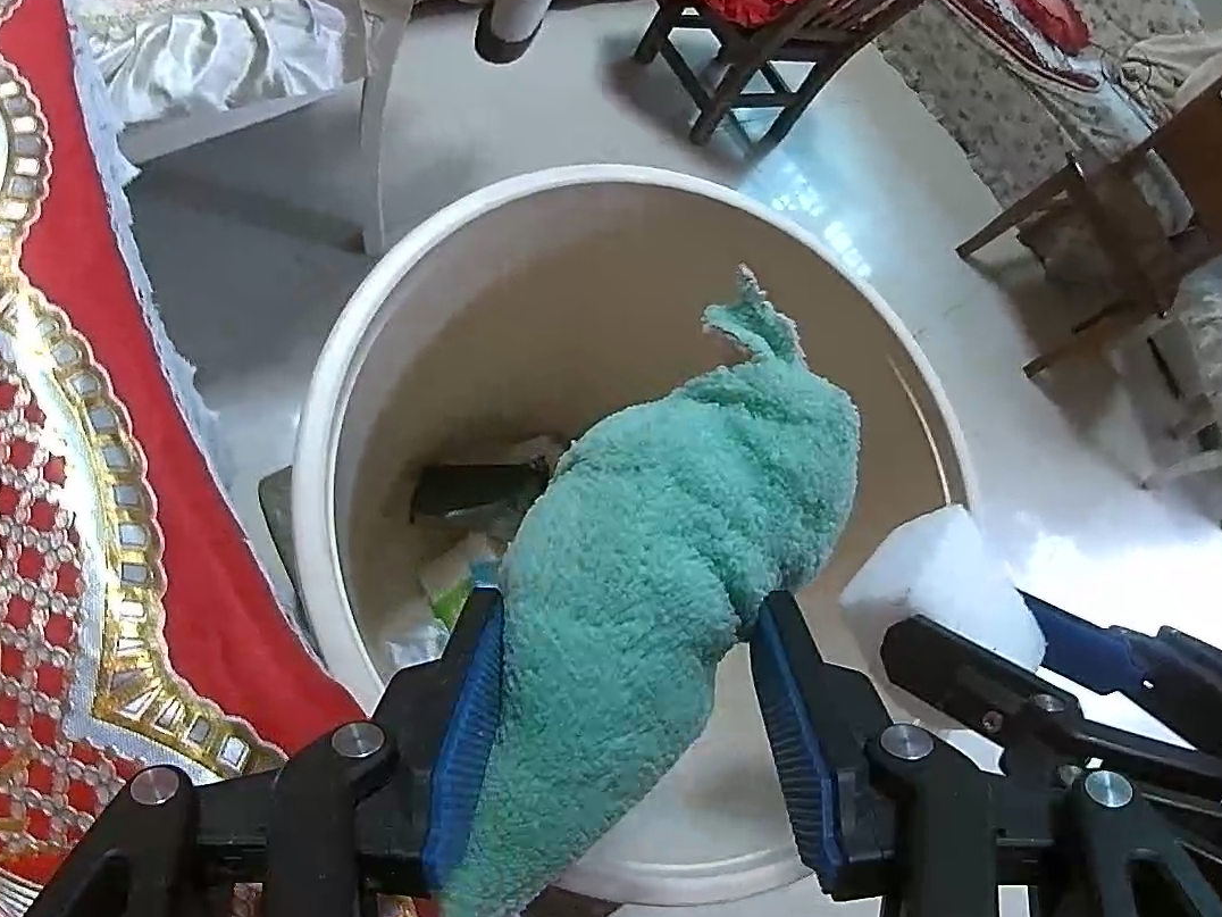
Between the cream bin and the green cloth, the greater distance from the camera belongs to the cream bin.
